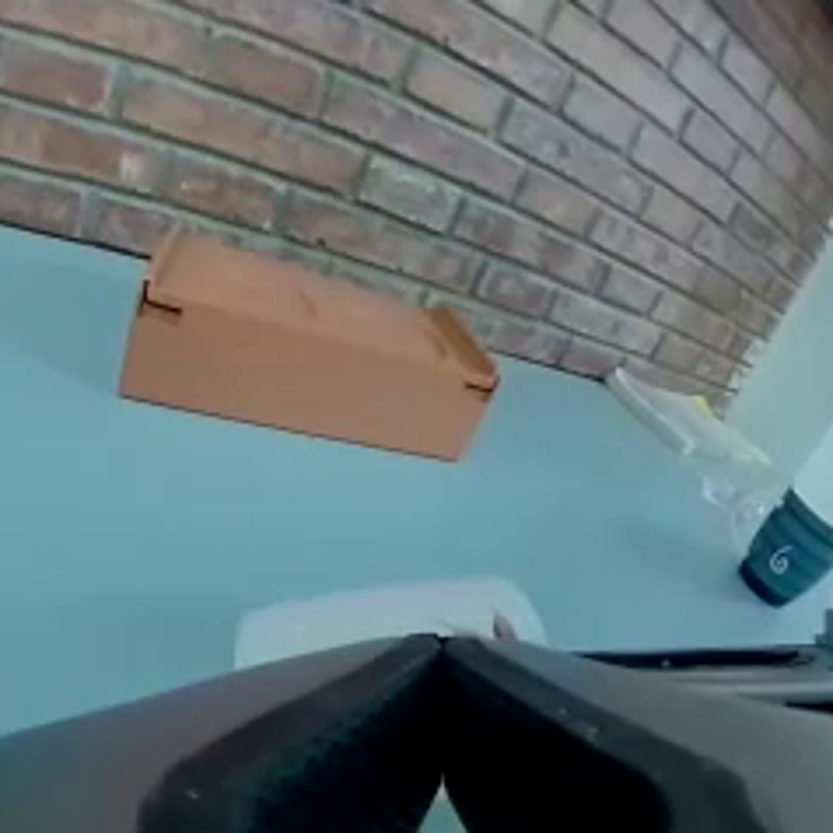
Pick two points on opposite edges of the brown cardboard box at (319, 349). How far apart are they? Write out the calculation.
Physical size: about 23.5 cm
Edges: (133, 312), (497, 385)
Size in pixels = sqrt((497 - 133)^2 + (385 - 312)^2) = 371 px
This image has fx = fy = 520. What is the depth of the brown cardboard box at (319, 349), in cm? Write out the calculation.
Depth = focal length * physical size / size in pixels = 520 * 23.5 / 371 = 32.9 cm
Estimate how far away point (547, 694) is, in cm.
8.1
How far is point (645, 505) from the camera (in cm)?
46.7
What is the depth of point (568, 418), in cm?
58.3
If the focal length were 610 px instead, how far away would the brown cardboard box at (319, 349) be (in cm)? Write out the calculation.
Depth = focal length * physical size / size in pixels = 610 * 23.5 / 371 = 38.6 cm
